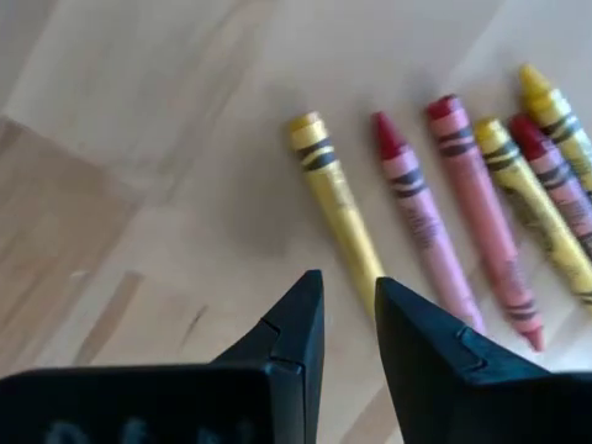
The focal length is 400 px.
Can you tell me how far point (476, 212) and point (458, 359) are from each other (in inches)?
2.54

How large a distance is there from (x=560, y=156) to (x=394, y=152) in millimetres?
50

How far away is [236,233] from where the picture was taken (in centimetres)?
11.6

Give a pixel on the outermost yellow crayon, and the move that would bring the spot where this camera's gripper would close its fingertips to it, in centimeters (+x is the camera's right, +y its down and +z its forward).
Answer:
(337,202), offset (-0.6, -2.4, 0.5)

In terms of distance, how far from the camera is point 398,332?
8.3 centimetres

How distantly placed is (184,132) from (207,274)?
0.04m

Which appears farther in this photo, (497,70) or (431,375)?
(497,70)

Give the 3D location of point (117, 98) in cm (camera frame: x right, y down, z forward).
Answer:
(-4.5, -3.1, 10.4)

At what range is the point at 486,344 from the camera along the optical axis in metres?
0.07

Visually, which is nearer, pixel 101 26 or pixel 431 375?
pixel 431 375

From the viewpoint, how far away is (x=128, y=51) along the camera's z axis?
0.10m

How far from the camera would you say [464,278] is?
12.1 centimetres

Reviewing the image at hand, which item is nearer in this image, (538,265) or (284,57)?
(284,57)

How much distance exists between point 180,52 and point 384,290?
0.08 meters

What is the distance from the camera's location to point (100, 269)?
0.380ft

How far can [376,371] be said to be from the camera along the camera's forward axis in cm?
13.2

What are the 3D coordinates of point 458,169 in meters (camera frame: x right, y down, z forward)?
(0.046, -0.015, 0.111)

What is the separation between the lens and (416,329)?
0.07 metres
